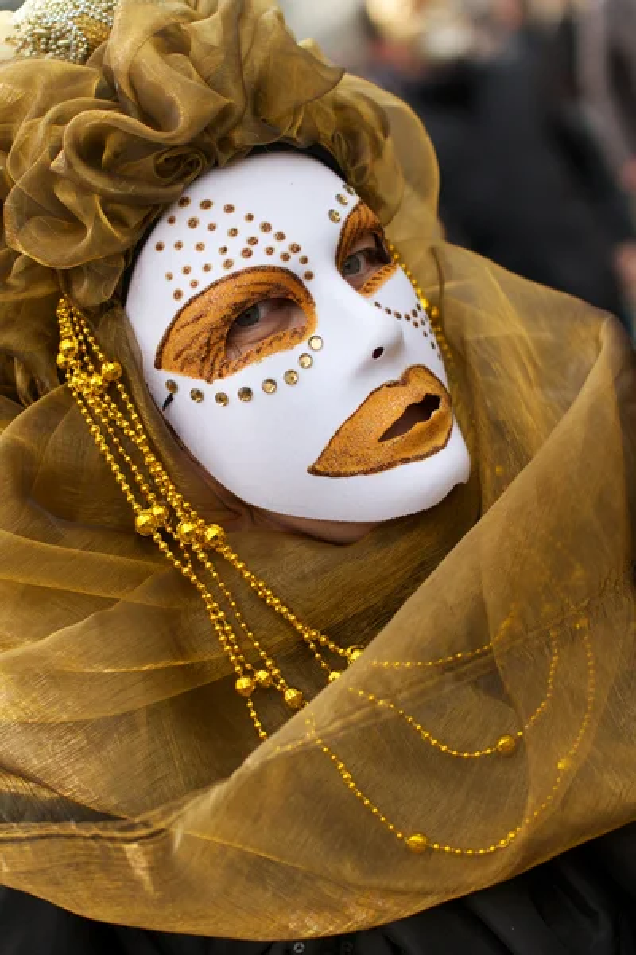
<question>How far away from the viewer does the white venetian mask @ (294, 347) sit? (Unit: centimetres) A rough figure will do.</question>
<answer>96 cm</answer>
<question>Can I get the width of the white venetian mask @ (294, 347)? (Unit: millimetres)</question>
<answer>142 mm</answer>
